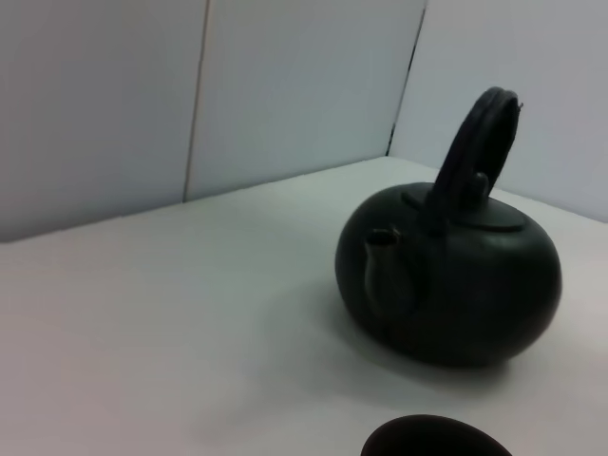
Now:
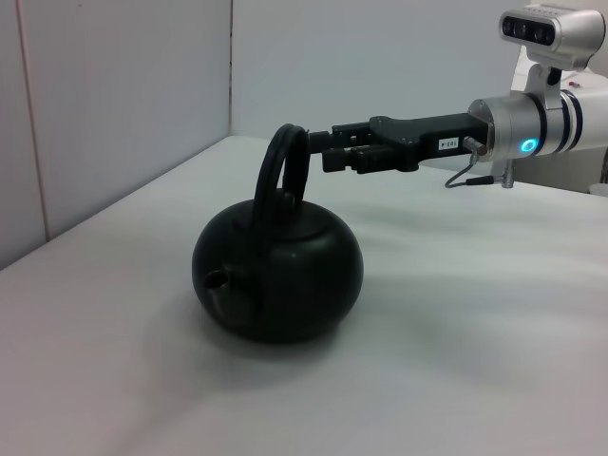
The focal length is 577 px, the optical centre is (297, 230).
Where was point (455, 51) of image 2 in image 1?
out of view
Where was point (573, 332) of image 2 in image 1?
out of view
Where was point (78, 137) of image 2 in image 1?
[239, 102]
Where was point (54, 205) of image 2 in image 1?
[199, 167]
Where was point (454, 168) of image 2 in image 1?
out of view
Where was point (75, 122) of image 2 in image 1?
[241, 84]
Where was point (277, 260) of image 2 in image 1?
[456, 247]
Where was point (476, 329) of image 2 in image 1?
out of view
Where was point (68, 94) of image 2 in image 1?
[241, 52]
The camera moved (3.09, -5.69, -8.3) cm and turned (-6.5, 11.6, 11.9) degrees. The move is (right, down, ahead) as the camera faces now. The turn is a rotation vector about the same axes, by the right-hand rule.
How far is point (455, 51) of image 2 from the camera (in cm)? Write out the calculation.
Same point in image 1: out of view, so can't triangulate
Estimated depth ≈ 74.9 cm
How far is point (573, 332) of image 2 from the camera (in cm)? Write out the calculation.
Same point in image 1: out of view, so can't triangulate
Estimated depth ≈ 47.2 cm
